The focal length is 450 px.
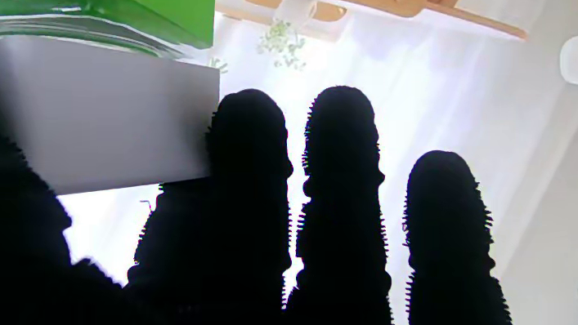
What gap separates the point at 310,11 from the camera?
49.4cm

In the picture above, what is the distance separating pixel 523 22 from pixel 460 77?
71mm

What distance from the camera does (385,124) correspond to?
1.427 ft

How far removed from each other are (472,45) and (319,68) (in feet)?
0.478

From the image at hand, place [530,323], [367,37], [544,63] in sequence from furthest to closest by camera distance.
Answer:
[367,37] > [544,63] > [530,323]

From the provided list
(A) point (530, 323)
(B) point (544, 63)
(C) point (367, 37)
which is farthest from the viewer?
(C) point (367, 37)

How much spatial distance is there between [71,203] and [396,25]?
1.500ft

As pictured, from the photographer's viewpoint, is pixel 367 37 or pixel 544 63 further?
pixel 367 37

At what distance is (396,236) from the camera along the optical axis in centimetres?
41.1

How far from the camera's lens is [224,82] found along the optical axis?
1.696 feet

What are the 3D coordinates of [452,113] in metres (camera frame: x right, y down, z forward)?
(0.145, -0.045, 0.415)

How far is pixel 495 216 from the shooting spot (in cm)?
38.6

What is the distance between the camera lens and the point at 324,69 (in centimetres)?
47.1

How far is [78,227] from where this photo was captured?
1.835 feet

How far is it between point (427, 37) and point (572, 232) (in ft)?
0.672

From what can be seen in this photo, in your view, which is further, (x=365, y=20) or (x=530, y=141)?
(x=365, y=20)

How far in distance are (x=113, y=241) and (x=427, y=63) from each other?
40.5 cm

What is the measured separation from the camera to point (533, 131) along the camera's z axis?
39.1 cm

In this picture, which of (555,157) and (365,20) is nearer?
(555,157)

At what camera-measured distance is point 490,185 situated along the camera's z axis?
1.288 ft

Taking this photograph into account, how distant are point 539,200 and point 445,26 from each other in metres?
0.176

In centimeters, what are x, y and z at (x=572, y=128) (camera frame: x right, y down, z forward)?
(22.7, -2.8, 38.2)

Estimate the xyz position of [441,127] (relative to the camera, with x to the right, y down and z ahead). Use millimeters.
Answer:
(135, -32, 416)
